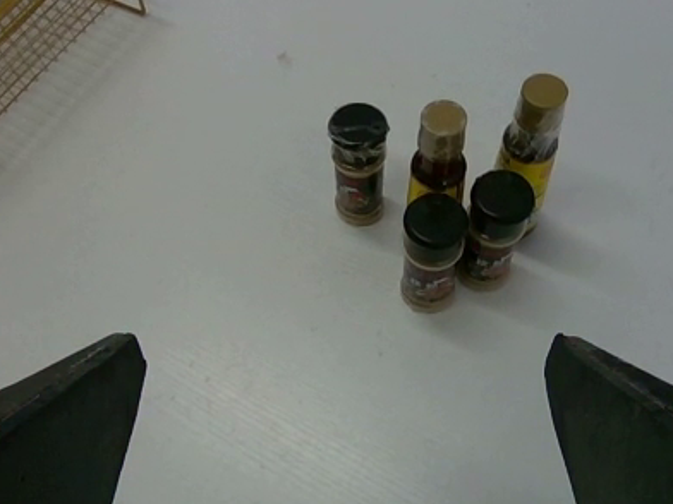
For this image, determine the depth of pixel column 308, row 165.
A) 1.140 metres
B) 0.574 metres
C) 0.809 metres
B) 0.574 metres
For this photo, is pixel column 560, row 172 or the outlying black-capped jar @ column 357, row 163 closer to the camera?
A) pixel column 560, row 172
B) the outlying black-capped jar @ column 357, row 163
B) the outlying black-capped jar @ column 357, row 163
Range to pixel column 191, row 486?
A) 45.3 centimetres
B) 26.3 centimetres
A) 45.3 centimetres
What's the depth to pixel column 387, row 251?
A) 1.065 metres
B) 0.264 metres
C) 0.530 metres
C) 0.530 metres
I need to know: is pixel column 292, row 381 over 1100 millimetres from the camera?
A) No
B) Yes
A) No
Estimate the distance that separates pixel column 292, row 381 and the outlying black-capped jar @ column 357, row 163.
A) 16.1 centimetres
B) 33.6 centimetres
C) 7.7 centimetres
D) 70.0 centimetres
A) 16.1 centimetres
